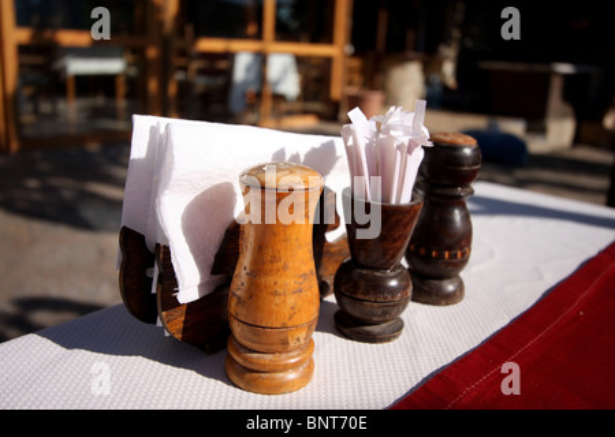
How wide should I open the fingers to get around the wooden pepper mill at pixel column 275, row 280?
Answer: 46mm
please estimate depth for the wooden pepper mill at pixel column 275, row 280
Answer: 426mm
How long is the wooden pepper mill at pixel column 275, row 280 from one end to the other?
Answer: 128mm
